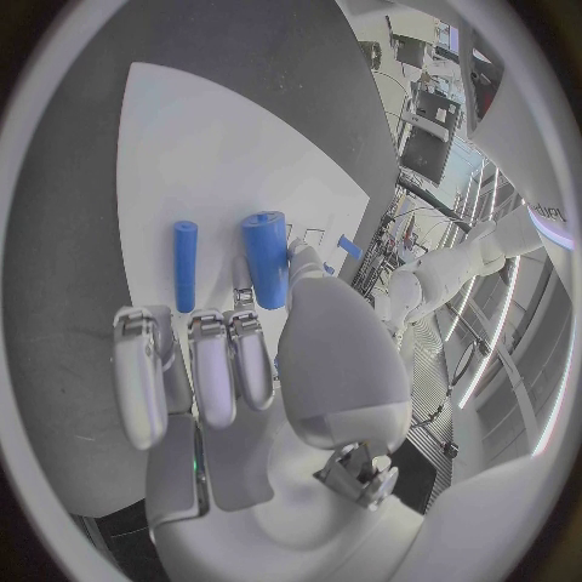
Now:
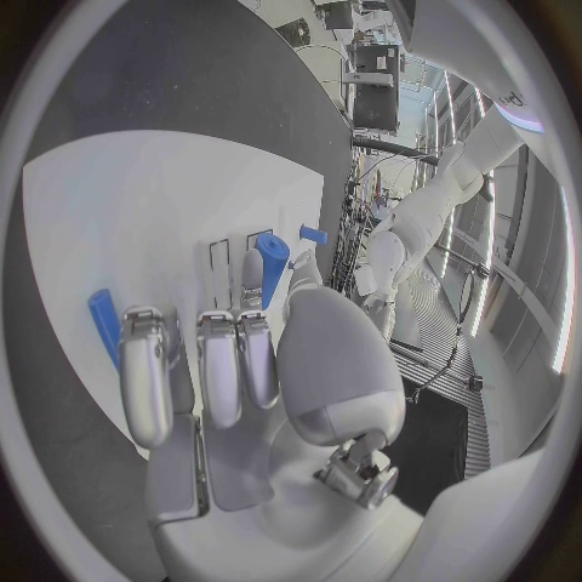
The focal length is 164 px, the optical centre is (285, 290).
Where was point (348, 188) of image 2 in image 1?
[383, 221]
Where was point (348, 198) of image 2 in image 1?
[381, 229]
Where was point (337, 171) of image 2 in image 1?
[380, 201]
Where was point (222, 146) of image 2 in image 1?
[311, 143]
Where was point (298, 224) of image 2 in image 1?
[340, 233]
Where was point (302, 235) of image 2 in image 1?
[340, 244]
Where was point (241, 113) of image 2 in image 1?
[329, 123]
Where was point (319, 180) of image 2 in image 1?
[365, 201]
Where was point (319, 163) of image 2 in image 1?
[369, 186]
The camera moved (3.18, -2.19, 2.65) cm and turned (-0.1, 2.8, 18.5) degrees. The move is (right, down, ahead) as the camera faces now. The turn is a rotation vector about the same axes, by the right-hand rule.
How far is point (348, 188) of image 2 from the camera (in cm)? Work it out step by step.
Same point in image 1: (383, 221)
Lens distortion: too large to triangulate
Estimated depth ≈ 53.1 cm
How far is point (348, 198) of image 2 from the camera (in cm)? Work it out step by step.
Same point in image 1: (381, 229)
Lens distortion: too large to triangulate
Estimated depth ≈ 53.8 cm
